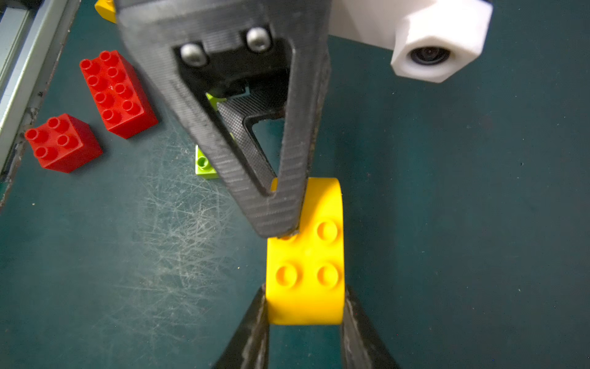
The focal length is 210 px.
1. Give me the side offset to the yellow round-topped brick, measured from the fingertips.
Right by 0.3 centimeters.
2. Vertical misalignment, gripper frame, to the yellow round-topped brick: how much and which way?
Up by 2.0 centimeters.
